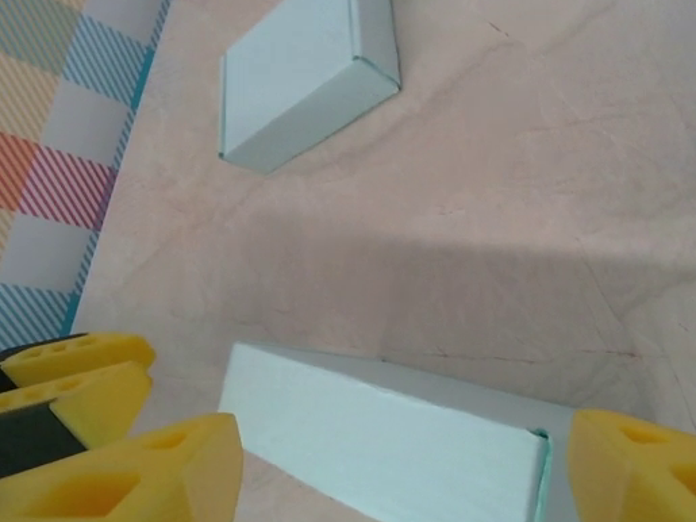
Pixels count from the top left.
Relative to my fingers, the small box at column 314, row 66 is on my left.
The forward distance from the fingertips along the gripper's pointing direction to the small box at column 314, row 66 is 0.300 meters.
